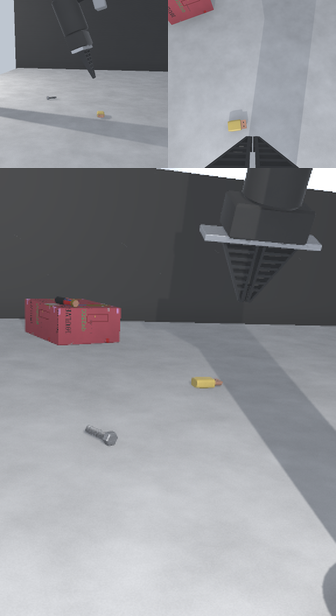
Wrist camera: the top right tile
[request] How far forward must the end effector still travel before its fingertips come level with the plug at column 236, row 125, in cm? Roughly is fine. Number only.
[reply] 8
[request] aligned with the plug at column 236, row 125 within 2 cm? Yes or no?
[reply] No
